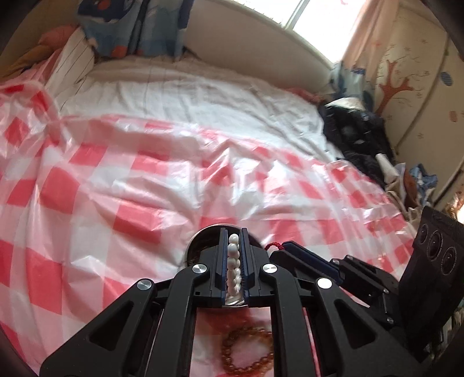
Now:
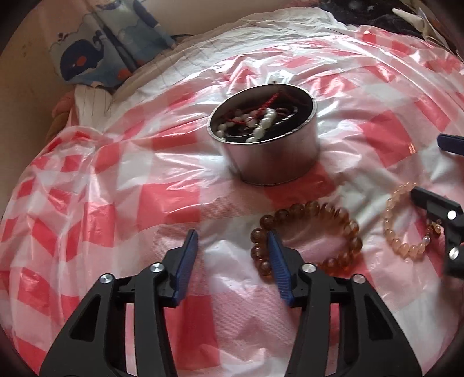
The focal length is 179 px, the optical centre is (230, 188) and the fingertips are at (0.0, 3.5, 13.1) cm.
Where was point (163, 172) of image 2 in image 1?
[119, 265]
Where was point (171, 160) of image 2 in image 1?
[130, 253]
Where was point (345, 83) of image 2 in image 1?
[297, 236]
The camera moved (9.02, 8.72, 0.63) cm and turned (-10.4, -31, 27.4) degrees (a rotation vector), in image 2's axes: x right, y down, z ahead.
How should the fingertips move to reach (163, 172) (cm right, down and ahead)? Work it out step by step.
In image 1: (119, 265)
Lens distortion: too large to triangulate
Depth by eye ≈ 17.7 cm
Right of the camera ≈ -7.0 cm
Down from the camera ≈ -1.7 cm
From the fingertips = (right, down, depth) - fingertips = (-7.0, -1.7, 17.7) - (0.0, 3.5, 13.1) = (-7.0, -5.2, 4.6) cm
Between the fingers? no
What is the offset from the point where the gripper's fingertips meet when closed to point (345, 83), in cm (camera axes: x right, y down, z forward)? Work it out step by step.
In image 1: (297, 236)
Lens distortion: too large to triangulate
Depth by eye ≈ 16.8 cm
Right of the camera ≈ 15.1 cm
Down from the camera ≈ -13.9 cm
From the fingertips = (right, down, depth) - fingertips = (15.1, -13.9, 16.8) - (0.0, 3.5, 13.1) = (15.1, -17.4, 3.7) cm
Between the fingers? no
